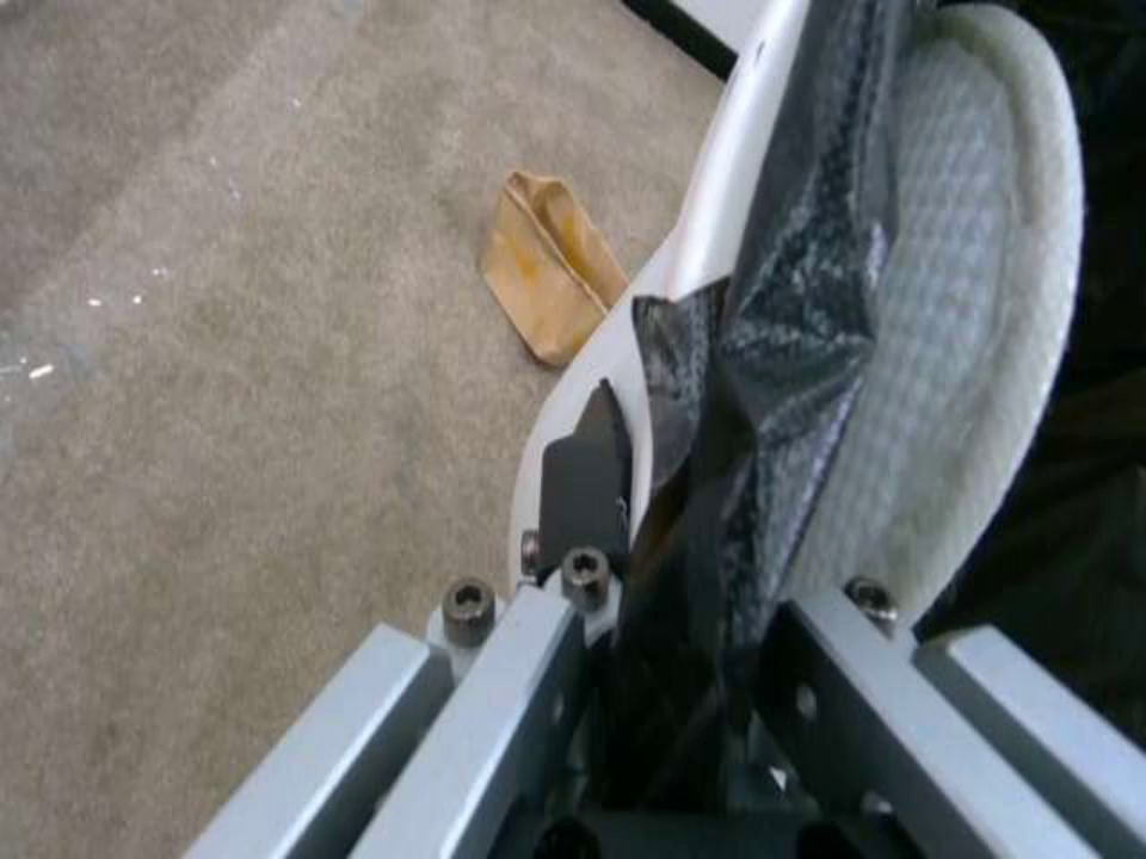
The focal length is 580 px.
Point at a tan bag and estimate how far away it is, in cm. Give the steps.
Location: (544, 280)
Edges: (494, 296), (599, 231)
Apparent size = √((599 - 494)² + (296 - 231)²) = 123 px
Actual size ≈ 12.6 cm
Depth = focal length · actual size / apparent size = 580 · 12.6 / 123 = 59.4 cm
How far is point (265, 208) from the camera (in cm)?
53.2
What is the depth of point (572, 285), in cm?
60.4
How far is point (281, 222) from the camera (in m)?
0.533
